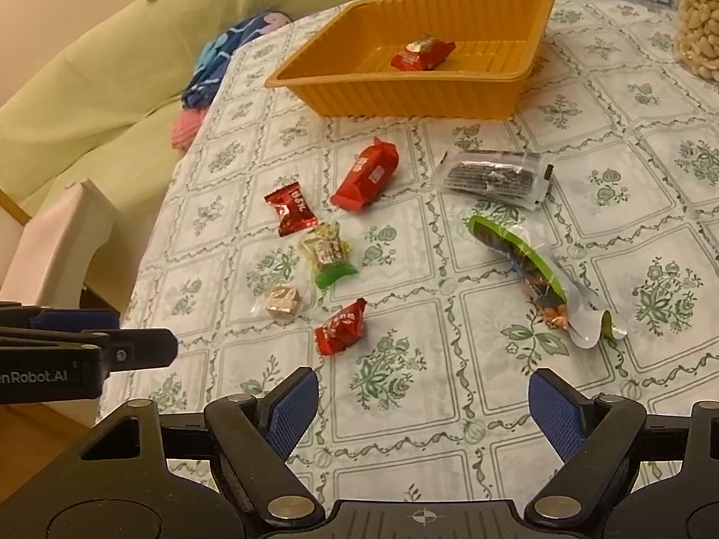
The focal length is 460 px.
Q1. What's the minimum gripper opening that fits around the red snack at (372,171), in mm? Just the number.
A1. 31

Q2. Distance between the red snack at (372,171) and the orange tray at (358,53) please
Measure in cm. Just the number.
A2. 26.6

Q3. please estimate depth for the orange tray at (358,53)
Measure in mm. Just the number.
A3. 527

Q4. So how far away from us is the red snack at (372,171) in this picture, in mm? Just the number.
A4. 351

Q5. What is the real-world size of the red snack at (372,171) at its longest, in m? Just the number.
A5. 0.064

